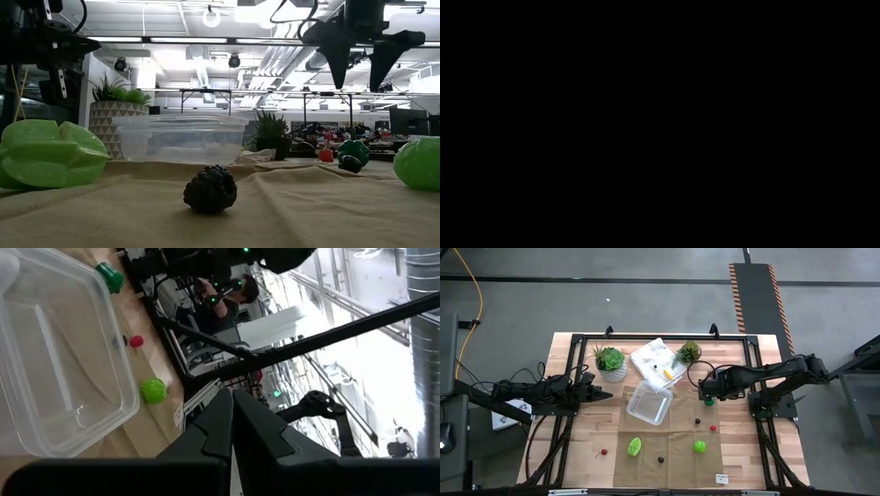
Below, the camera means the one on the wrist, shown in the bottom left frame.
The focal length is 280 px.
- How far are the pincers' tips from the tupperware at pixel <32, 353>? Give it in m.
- approx. 0.256 m
